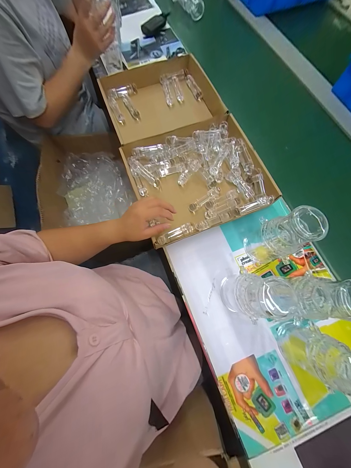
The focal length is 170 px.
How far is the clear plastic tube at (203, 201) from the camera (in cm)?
44.1
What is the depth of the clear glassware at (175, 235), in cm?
41.6
